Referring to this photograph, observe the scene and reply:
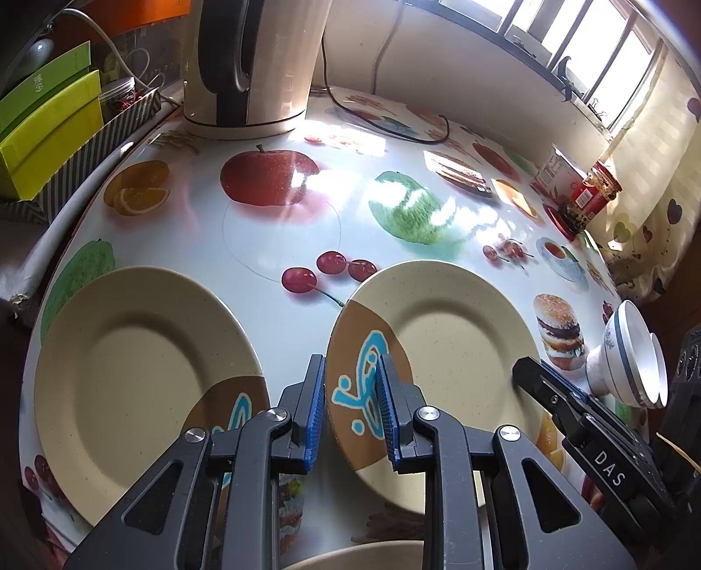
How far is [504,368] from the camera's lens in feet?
0.49

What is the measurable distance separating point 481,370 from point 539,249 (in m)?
0.21

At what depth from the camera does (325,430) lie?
120 millimetres

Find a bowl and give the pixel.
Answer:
(631, 364)

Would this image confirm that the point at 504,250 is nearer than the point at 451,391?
No

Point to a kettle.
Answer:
(259, 66)

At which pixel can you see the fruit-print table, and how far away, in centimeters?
[281, 237], 16.8 centimeters

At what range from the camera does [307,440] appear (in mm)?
71

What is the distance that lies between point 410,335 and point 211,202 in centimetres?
16.1

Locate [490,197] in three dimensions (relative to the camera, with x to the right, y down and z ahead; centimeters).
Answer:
(17.2, -11.8, 28.0)

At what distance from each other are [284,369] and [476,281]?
0.13 m

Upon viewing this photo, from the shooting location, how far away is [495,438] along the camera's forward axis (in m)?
0.06

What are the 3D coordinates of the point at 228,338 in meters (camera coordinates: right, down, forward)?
(-0.054, 0.020, 0.111)

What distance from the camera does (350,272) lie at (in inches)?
6.63

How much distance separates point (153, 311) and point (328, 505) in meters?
0.13

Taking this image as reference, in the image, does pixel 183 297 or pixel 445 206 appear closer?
pixel 183 297

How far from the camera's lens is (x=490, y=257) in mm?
218

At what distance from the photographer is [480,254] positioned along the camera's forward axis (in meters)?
0.21

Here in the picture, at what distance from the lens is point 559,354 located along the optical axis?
0.613ft

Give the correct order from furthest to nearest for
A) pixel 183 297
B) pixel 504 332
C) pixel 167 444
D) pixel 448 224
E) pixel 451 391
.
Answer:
pixel 448 224 > pixel 504 332 > pixel 451 391 > pixel 183 297 > pixel 167 444
